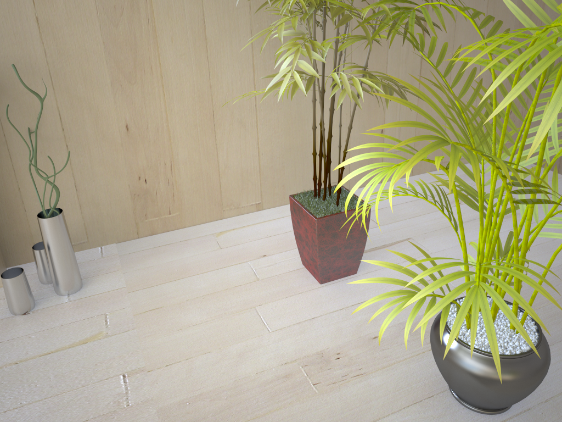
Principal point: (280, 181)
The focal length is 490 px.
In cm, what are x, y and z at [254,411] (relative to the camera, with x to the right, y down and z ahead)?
(-6, 55, 117)

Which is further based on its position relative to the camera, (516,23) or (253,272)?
(516,23)

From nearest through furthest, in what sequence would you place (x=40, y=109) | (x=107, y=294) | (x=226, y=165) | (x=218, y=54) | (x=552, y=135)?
(x=552, y=135) → (x=40, y=109) → (x=107, y=294) → (x=218, y=54) → (x=226, y=165)

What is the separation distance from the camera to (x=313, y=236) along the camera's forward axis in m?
1.54

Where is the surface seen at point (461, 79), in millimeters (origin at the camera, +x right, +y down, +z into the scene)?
(874, -496, 2356)

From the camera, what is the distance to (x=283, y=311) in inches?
59.2

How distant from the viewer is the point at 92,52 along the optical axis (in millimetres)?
1661

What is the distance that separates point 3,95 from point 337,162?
135cm

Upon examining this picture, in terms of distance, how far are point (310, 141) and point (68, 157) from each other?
3.35ft

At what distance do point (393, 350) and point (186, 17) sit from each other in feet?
4.27

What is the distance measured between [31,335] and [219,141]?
3.11 ft

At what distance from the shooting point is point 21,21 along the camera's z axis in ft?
5.08

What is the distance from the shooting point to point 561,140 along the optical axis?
39.3 inches

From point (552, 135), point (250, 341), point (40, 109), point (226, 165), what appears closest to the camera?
point (552, 135)

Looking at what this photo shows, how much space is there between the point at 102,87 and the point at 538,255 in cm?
166

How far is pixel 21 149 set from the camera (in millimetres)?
1679

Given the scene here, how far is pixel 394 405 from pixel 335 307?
1.27 ft

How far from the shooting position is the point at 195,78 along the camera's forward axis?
6.02 ft

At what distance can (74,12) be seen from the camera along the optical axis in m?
1.60

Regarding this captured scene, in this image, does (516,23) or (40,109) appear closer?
(40,109)

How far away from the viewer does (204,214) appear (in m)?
2.05

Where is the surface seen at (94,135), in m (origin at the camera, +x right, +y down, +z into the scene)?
(-0.67, -0.17, 1.76)

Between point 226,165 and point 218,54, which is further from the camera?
point 226,165
